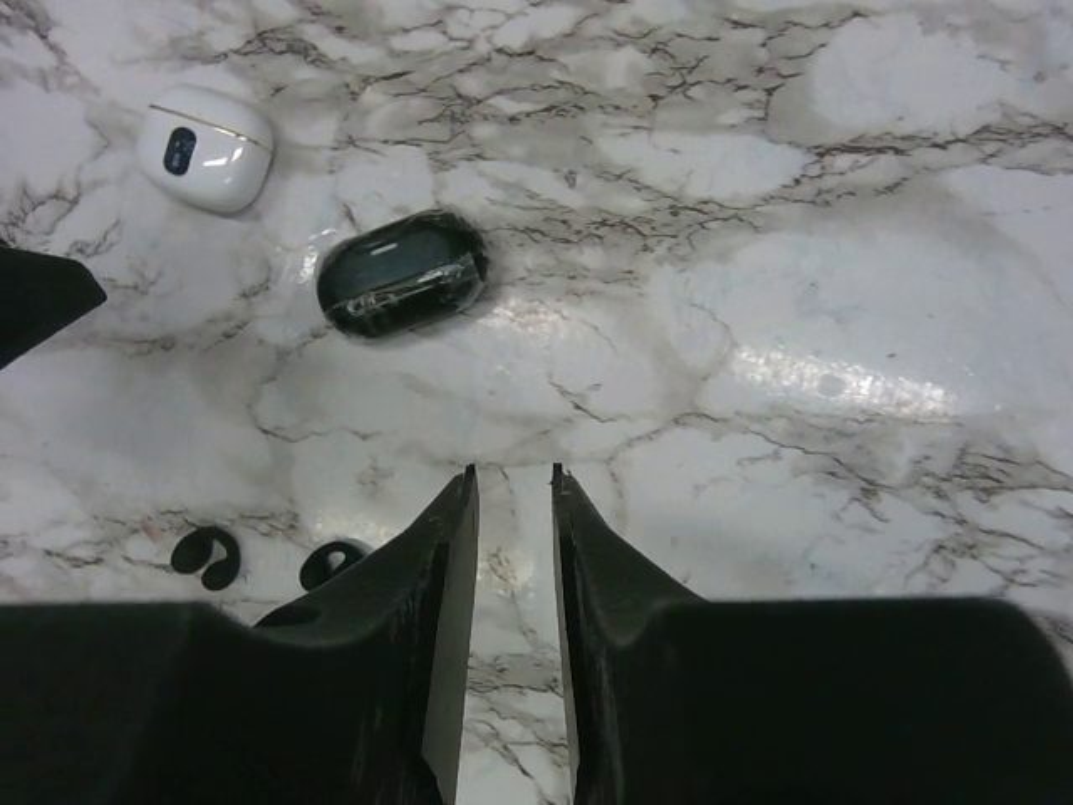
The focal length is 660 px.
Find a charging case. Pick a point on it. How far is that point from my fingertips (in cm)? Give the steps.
Where the fingertips would meet: at (513, 493), depth: about 14.9 cm
Charging case: at (207, 143), depth: about 25.3 cm
Forward = object depth - fingertip depth = 25.3 - 14.9 = 10.4 cm
Right of the fingertips: about -12.4 cm
Down from the fingertips: about -12.2 cm
Straight-line distance = sqrt(forward^2 + right^2 + down^2) = sqrt(10.4^2 + (-12.4)^2 + (-12.2)^2) = 20.3 cm
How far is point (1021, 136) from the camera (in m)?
0.225
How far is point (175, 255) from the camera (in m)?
0.282
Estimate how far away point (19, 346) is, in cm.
16.2
